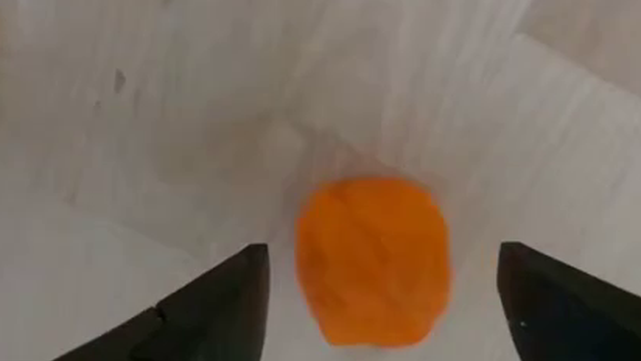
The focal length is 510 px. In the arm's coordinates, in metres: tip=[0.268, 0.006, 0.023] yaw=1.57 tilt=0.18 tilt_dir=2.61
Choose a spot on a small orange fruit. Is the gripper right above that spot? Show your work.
Small orange fruit: at (372, 260)
Spot straight below the gripper: (378, 257)
Gap right in the picture ≈ -0.002 m
Gap up in the picture ≈ -0.001 m
Picture right, in the arm's axes = (cos(yaw), sin(yaw)) = (cos(1.57), sin(1.57)) = (0.001, 1.000)
Picture up, in the arm's axes = (-sin(yaw), cos(yaw)) = (-1.000, 0.001)
Move = gap right × picture right + gap up × picture up = -0.002 × (0.001, 1.000) + (-0.001) × (-1.000, 0.001) = (0.001, -0.002) m
Target = tip + move = (0.268, 0.006) + (0.001, -0.002) = (0.269, 0.004) m
Length of the move = √(0.001² + (-0.002)²) = 0.002 m
Lined up (within 0.02 m)? 0.002 < 0.02, so yes
